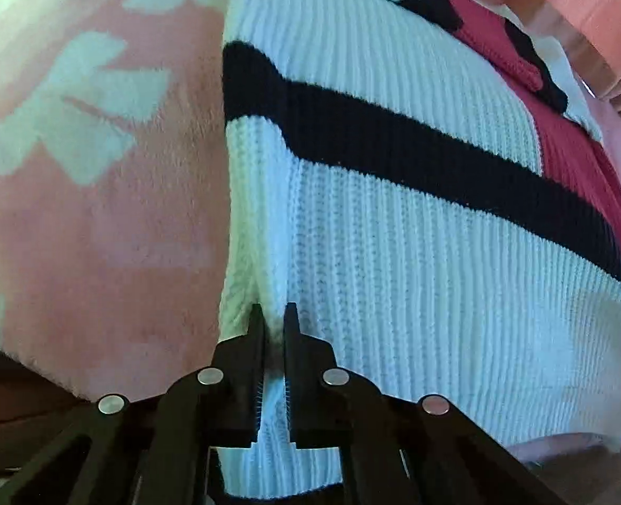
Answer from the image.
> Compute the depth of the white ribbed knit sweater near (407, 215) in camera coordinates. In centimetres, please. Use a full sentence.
As far as I can tell, the white ribbed knit sweater near (407, 215) is 15.3 centimeters from the camera.
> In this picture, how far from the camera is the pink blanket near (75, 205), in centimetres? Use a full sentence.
As far as I can tell, the pink blanket near (75, 205) is 11.5 centimeters from the camera.
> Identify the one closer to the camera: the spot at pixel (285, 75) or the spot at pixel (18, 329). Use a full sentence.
Of the spot at pixel (285, 75) and the spot at pixel (18, 329), the one in front from the camera's view is the spot at pixel (18, 329).
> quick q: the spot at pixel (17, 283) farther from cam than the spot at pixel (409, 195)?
no
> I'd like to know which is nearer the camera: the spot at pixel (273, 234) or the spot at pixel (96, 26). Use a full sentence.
Between the spot at pixel (96, 26) and the spot at pixel (273, 234), the nearer to the camera turns out to be the spot at pixel (273, 234).
